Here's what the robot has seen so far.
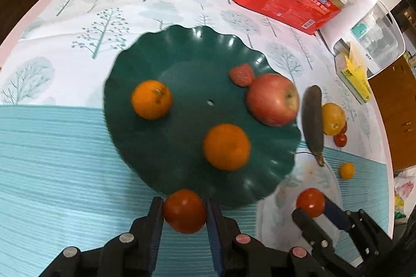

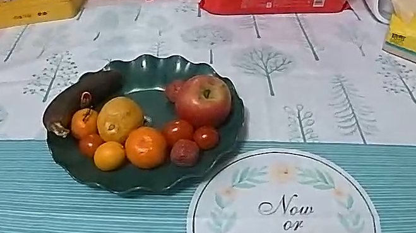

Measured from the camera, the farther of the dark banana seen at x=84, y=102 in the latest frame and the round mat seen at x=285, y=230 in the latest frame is the dark banana.
